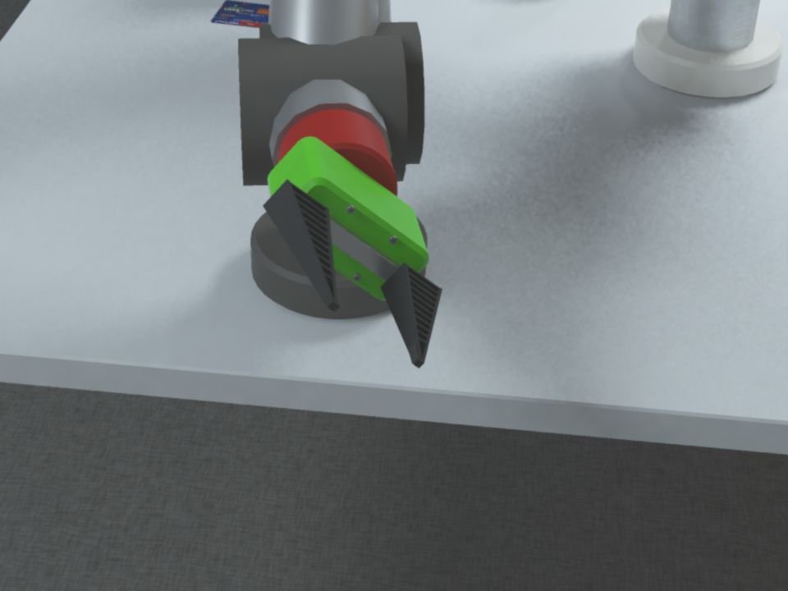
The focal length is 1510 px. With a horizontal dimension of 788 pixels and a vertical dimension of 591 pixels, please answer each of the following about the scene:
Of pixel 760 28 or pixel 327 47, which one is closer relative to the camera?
pixel 327 47

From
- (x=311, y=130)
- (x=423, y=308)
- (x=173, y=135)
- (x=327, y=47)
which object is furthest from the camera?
(x=173, y=135)

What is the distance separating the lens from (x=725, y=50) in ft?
4.63

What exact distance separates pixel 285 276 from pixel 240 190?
0.18m

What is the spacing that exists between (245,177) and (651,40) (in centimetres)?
55.3

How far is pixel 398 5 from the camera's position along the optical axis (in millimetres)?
1562

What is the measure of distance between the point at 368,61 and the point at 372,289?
0.18 m

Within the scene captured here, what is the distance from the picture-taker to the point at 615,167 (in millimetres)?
1304

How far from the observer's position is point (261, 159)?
1.01 meters

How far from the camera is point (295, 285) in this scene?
3.612 ft

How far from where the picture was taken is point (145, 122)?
1348mm

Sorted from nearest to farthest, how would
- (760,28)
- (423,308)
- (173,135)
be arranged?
1. (423,308)
2. (173,135)
3. (760,28)

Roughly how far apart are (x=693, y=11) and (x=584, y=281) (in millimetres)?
368

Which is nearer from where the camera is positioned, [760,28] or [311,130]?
[311,130]

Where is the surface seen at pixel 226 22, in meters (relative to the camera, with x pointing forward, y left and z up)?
(1.517, 0.168, 0.273)

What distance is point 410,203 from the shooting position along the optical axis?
124.9 centimetres

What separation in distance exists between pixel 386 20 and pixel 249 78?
12.5 centimetres

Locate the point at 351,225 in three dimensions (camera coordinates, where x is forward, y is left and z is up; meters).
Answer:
(0.891, 0.025, 0.041)

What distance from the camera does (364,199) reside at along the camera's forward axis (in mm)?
897

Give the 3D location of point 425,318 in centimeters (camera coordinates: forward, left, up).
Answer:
(87.5, -1.8, -1.4)

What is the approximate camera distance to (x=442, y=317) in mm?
1120

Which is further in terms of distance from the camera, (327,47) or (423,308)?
(327,47)

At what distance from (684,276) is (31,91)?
24.53 inches
